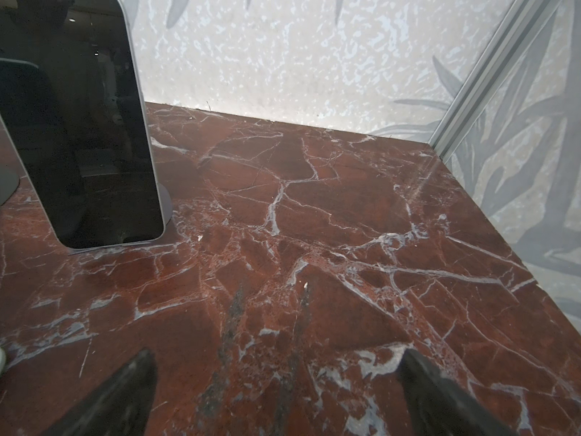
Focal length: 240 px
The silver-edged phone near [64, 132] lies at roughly 13.5 cm from the camera.
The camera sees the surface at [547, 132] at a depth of 32.6 cm.
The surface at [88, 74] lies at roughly 12.7 cm from the camera.
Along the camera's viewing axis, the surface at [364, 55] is 38.3 cm out.
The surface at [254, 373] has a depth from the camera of 15.8 cm.
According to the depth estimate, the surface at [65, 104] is 13.0 cm from the camera.
